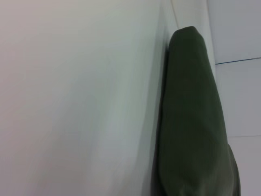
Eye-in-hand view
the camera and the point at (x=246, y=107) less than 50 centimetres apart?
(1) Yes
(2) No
2
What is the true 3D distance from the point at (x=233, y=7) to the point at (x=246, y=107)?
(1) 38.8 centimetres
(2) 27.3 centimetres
1
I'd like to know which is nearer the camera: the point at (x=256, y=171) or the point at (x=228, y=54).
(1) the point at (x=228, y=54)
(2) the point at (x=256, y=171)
2
